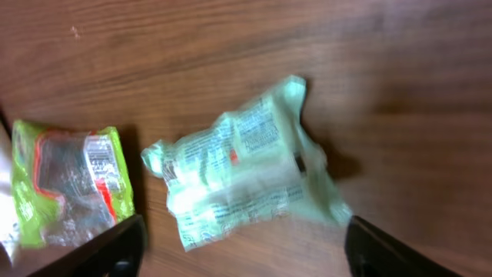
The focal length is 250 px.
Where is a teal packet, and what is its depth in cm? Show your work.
Location: (241, 170)
Edges: (167, 203), (321, 148)
Apparent size = sqrt((321 - 167)**2 + (203 - 148)**2) = 164 px
Real size ~ 10.3 cm
Depth = focal length * real size / apparent size = 250 * 10.3 / 164 = 15.7 cm
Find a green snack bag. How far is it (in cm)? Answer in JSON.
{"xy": [72, 192], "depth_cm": 22.4}
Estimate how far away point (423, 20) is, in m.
0.113
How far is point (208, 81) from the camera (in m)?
0.169
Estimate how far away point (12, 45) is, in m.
0.252
